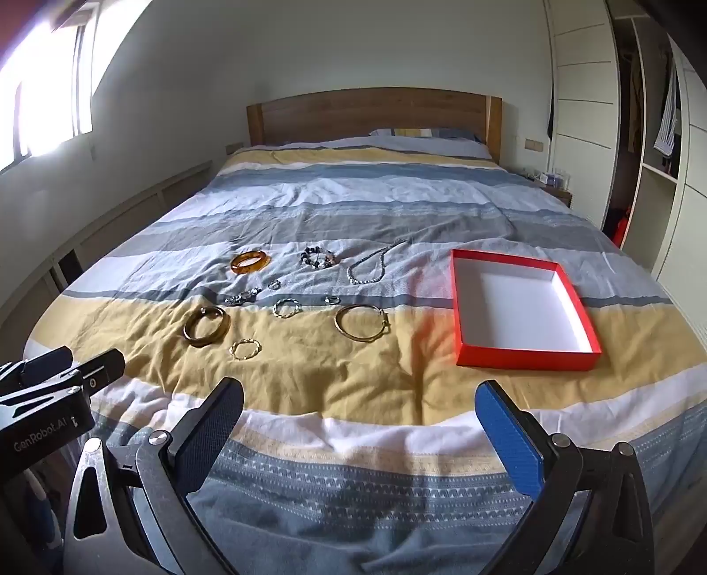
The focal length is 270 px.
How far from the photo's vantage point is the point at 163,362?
0.296 metres

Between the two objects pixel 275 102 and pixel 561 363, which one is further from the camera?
pixel 275 102

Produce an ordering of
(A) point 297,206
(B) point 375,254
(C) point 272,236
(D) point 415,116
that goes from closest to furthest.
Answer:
(B) point 375,254 < (C) point 272,236 < (A) point 297,206 < (D) point 415,116

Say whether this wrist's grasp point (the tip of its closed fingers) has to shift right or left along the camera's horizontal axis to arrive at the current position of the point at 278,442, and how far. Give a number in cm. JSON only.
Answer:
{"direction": "left", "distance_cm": 7.3}

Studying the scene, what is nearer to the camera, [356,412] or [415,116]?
[356,412]

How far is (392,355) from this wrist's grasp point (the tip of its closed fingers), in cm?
18.4

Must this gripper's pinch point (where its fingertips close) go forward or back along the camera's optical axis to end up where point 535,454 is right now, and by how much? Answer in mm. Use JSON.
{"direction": "back", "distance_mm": 72}

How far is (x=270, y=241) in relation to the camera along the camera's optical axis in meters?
0.564

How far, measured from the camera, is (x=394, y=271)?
0.454 meters

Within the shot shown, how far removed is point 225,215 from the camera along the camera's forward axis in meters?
0.751

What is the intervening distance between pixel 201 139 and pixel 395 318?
7.539 ft

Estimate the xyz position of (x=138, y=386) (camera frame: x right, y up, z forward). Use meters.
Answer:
(-0.301, -0.115, 0.265)

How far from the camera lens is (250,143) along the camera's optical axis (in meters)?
1.727

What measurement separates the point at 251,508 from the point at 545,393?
32.0cm

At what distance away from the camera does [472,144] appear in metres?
1.411

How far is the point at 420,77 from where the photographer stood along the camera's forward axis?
4.497 ft

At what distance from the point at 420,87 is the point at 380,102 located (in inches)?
12.12

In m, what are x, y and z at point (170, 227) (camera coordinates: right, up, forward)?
(-0.641, 0.249, 0.733)

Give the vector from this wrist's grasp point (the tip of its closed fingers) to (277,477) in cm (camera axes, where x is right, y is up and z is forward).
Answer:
(-6.6, -10.2, 4.7)

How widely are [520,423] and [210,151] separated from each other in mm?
2535

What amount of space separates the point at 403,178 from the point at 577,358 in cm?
89.4

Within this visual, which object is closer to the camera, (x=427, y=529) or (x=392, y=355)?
(x=427, y=529)

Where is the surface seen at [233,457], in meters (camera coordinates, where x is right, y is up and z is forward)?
(-0.106, -0.130, 0.183)

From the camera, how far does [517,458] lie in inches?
2.59

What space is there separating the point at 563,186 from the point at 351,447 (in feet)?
7.040

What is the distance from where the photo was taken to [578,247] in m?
0.496

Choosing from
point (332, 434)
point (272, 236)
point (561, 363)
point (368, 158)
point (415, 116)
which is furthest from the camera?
point (415, 116)
